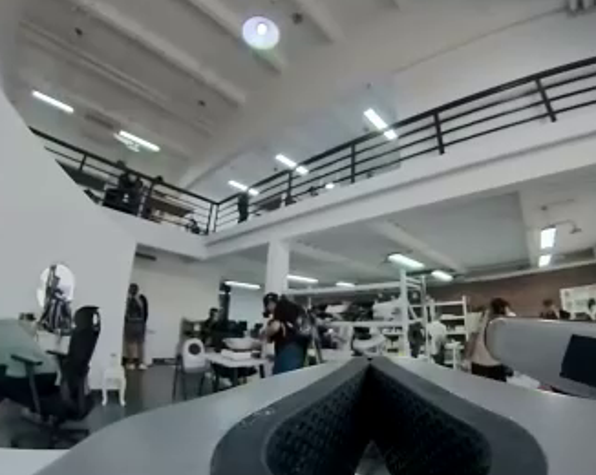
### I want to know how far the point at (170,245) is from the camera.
5.20 meters.

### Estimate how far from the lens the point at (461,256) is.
5.14 meters.

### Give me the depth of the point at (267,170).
8.30 meters.

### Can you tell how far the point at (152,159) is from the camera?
7.82 meters.

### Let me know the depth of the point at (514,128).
2.19 meters.

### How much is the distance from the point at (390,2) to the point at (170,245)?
5.81 meters.

